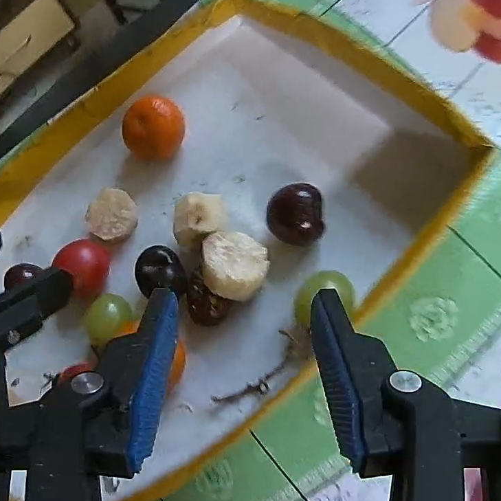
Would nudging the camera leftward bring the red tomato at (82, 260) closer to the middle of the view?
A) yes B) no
A
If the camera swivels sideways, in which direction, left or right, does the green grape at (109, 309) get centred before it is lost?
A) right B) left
B
